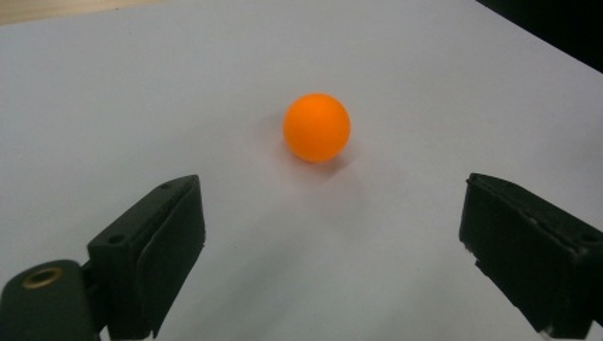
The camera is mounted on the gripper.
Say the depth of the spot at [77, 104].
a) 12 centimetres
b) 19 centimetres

b

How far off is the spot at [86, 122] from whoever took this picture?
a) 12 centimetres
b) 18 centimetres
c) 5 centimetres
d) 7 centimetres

b

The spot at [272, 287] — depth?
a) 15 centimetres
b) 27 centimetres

a

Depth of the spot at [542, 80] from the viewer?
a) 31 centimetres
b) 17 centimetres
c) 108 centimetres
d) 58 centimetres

a

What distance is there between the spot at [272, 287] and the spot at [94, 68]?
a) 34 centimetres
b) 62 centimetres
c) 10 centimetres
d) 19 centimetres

d

